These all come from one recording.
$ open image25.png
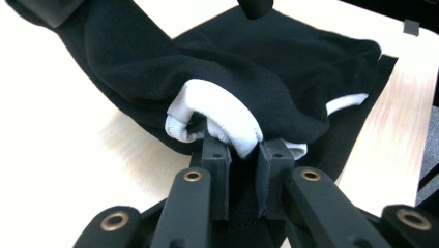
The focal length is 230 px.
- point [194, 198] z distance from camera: 0.061 meters.
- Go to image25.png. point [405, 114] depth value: 0.245 meters.
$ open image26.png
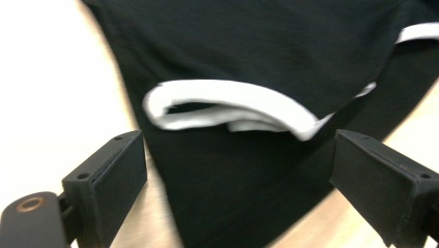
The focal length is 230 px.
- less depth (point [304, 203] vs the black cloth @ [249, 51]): Point [304, 203].
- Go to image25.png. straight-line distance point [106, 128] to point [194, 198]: 0.176 meters.
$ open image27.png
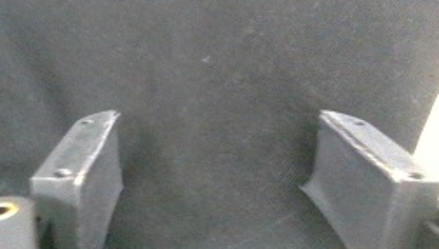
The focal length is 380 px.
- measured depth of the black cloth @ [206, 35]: 0.136 meters.
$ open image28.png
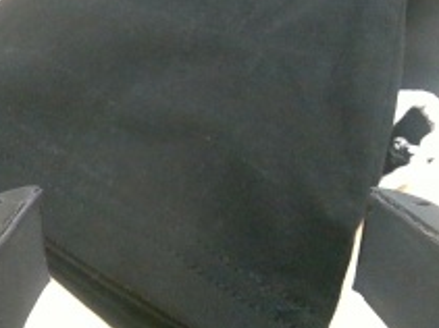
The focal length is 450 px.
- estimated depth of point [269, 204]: 0.122 meters.
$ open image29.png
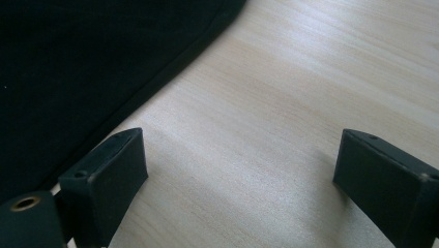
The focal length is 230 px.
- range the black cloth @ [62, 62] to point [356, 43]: 0.186 meters.
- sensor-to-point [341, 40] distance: 0.146 meters.
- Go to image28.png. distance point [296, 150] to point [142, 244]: 0.052 meters.
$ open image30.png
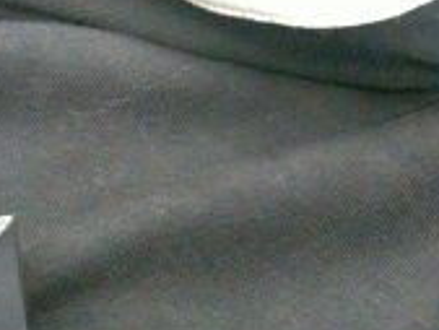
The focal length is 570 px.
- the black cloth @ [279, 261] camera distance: 0.097 meters.
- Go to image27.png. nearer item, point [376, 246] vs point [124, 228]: Point [376, 246].
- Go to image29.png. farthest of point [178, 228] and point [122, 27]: Point [122, 27].
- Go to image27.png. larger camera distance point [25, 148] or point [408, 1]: Point [408, 1].
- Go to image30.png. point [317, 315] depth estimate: 0.092 meters.
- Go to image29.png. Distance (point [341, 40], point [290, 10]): 0.041 meters.
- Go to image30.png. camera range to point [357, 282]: 0.095 meters.
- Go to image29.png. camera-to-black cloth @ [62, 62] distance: 0.137 meters.
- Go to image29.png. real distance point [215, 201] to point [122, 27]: 0.127 meters.
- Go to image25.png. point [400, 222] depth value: 0.056 meters.
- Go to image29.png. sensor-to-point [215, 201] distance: 0.103 meters.
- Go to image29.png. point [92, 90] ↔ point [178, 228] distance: 0.090 meters.
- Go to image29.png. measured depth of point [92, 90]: 0.128 meters.
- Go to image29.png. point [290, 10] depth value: 0.158 meters.
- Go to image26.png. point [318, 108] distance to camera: 0.147 meters.
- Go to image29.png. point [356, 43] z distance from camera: 0.145 meters.
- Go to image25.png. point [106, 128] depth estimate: 0.206 meters.
